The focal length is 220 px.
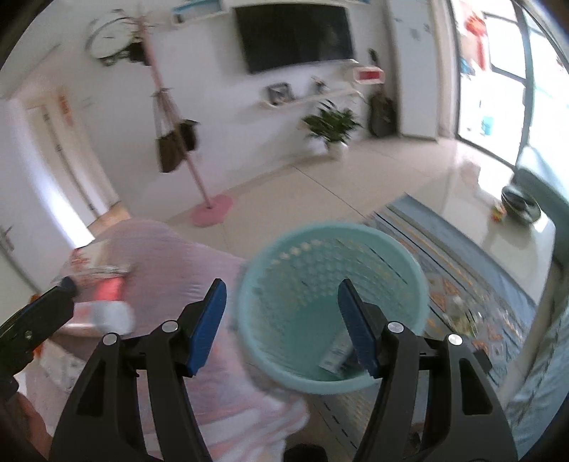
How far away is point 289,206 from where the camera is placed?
151.4cm

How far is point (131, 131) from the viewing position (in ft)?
3.867

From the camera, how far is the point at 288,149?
1870 mm

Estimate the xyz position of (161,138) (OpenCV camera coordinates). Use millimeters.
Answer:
(-759, -574, 1118)

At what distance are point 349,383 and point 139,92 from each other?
1.780 metres

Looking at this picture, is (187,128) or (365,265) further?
(187,128)

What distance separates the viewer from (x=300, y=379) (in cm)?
19.9

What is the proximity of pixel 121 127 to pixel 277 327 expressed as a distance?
5.454 feet

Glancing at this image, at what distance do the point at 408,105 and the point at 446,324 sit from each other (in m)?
2.278

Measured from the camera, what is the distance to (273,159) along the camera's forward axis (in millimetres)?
1871

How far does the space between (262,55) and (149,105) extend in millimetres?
900

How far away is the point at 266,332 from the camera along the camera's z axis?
13.01 inches

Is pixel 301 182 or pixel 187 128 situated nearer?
pixel 187 128

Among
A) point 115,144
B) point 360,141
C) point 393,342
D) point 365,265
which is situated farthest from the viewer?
point 360,141

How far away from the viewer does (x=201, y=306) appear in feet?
0.300

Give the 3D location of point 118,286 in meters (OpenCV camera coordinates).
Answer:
(-0.219, 0.074, 0.223)

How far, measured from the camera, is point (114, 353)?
5.3 centimetres

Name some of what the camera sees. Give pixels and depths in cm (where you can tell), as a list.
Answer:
- pink coat stand (210, 210): 163.8 cm
- dropped packet (334, 352)
- teal perforated trash basket (331, 270): 41.6 cm
- low glass table (519, 227)
- patterned rug (473, 284)
